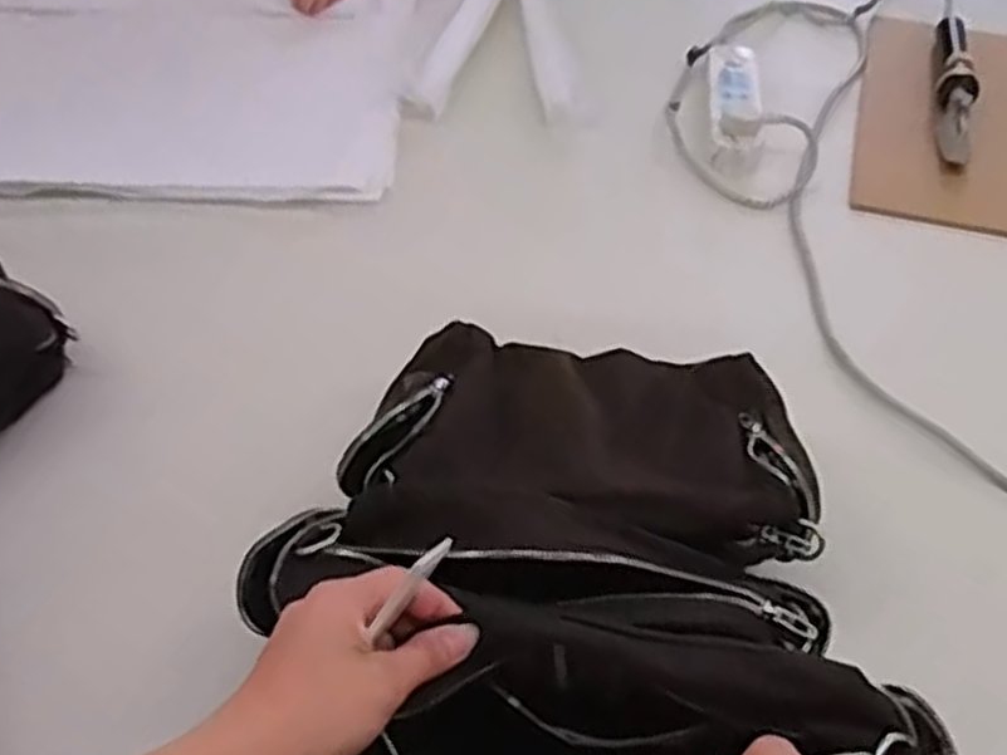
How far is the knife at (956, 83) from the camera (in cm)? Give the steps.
Opposite edges: (955, 15), (955, 171)
True span across the line of sight ≈ 16.4 cm
Apparent span = 171 − 15 = 156 px
Focal length ≈ 960 px
Depth = focal length × true span ÷ apparent span = 960 × 16.4 ÷ 156 = 100.9 cm
